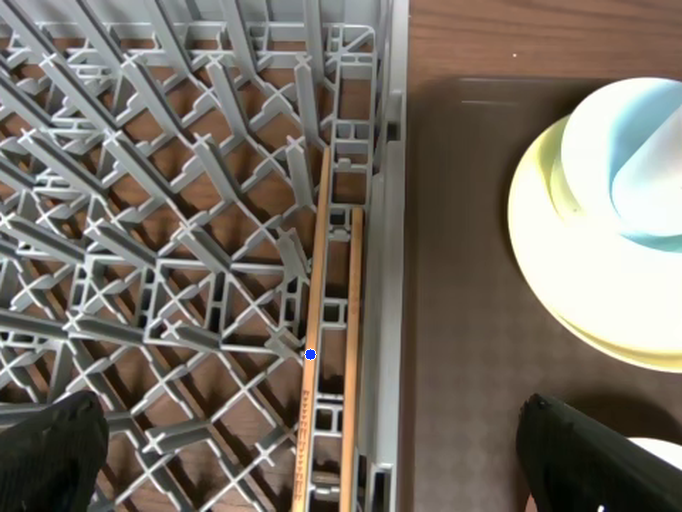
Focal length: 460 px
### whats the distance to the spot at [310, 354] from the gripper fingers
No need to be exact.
20 centimeters

